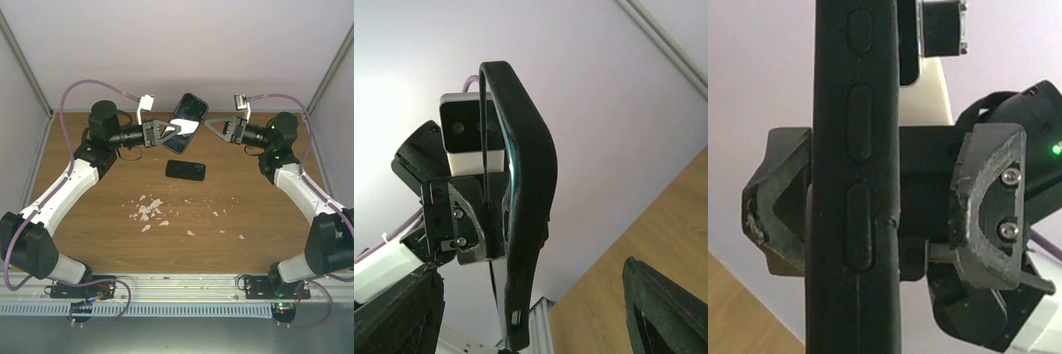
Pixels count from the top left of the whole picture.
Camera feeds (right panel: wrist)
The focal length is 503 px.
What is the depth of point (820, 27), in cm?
6.9
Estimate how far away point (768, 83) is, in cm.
70.0
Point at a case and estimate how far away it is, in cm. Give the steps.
Pixel: (851, 162)
Opposite edges: (810, 212), (899, 214)
Size in the image = √((899 − 810)² + (214 − 212)²) = 89 px
Real size ≈ 1.1 cm
Distance from the camera = focal length × real size ÷ size in the image = 503 × 1.1 ÷ 89 = 6.2 cm
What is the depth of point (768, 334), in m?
0.701
